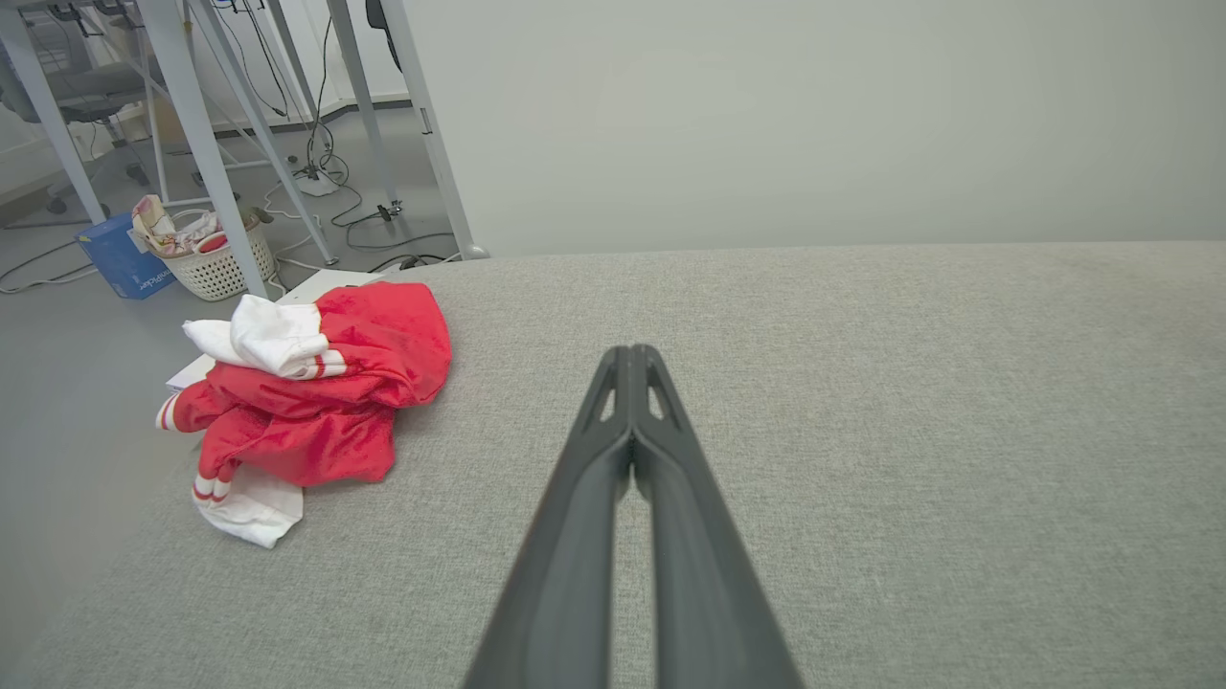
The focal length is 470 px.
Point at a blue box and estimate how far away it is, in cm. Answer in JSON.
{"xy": [129, 266], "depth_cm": 117.2}
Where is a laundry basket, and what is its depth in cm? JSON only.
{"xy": [206, 271], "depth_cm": 112.3}
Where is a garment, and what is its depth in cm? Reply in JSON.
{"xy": [329, 362], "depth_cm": 25.6}
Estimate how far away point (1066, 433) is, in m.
0.242
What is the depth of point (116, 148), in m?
1.825
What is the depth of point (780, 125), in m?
0.577
